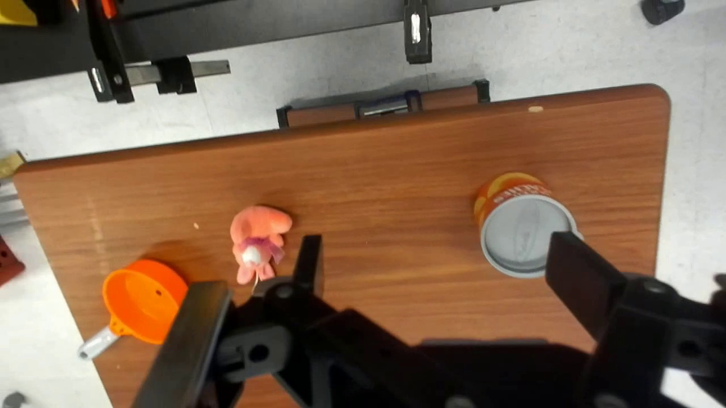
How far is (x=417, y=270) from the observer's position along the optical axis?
1.289 ft

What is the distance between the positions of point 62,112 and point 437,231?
1271 millimetres

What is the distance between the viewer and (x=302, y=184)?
0.377 meters

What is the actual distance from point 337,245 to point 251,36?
199 mm

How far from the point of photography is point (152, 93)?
1134 mm

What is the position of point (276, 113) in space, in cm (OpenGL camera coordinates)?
(-23.9, 24.8, -111.7)

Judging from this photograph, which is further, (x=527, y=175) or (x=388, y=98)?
(x=388, y=98)

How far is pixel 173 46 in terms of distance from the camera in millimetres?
366

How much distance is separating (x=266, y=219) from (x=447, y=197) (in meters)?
0.161

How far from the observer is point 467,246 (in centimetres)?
37.7

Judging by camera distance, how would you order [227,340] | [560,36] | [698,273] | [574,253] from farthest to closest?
[698,273] > [560,36] > [574,253] > [227,340]

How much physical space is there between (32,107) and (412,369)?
151.2cm

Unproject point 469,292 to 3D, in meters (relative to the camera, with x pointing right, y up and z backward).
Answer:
(0.099, -0.082, -0.393)

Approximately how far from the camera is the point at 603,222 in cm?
35.0

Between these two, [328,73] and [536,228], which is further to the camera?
[328,73]

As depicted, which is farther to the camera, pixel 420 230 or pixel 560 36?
pixel 560 36

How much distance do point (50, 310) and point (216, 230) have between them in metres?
1.571

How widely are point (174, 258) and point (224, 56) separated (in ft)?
2.647

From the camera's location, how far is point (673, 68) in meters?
0.965

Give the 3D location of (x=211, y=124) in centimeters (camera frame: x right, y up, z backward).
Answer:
(-42.4, 22.6, -114.9)

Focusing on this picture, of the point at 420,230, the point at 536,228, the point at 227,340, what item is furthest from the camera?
the point at 420,230

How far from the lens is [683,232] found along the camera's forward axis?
1.099 meters

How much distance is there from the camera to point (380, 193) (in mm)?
370
